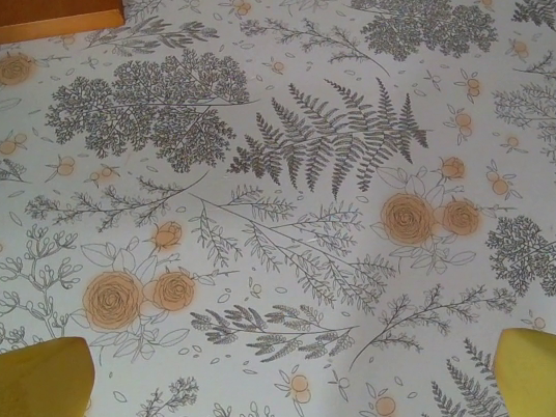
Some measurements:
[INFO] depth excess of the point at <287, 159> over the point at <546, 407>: 23.2 cm.
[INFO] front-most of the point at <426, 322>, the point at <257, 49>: The point at <426, 322>.
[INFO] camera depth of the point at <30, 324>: 26.8 cm.
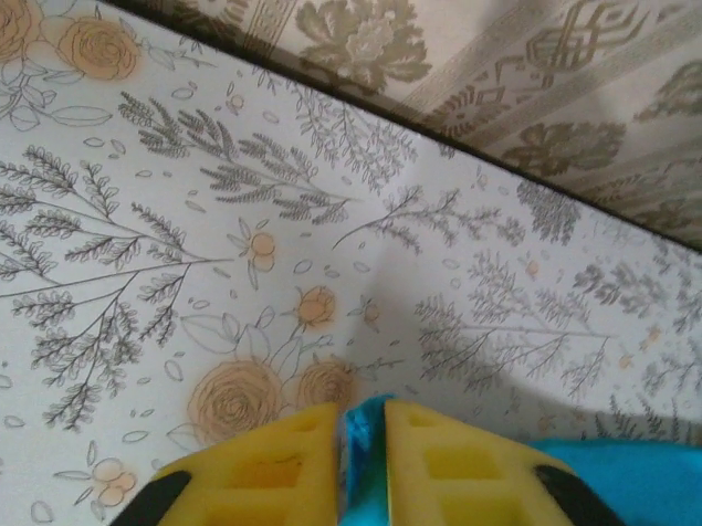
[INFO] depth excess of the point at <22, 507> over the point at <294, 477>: 8.7 cm.
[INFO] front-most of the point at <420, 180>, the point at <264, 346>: The point at <264, 346>.
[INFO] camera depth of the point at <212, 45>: 21.3 cm.
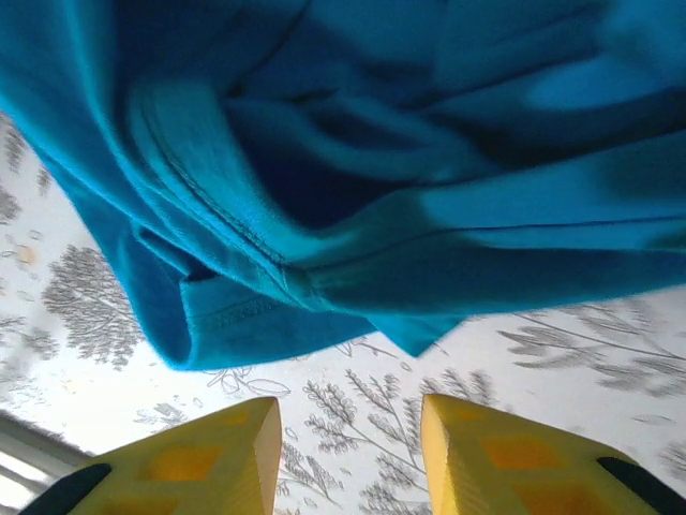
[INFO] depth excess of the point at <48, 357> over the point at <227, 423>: 13.9 cm.
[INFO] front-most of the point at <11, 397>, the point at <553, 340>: The point at <553, 340>.
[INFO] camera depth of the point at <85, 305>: 20.1 cm.
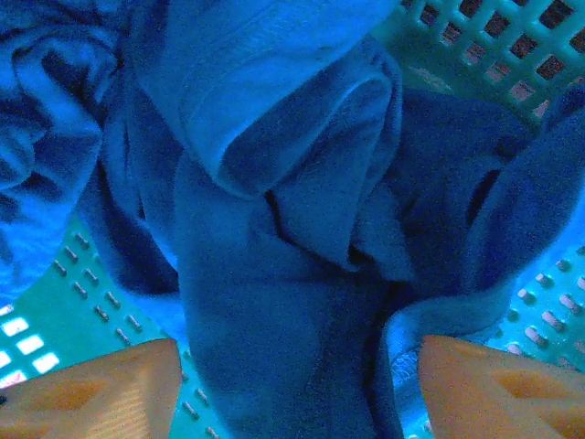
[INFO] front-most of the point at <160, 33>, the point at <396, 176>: The point at <160, 33>.
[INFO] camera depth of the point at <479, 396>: 6.5 cm.
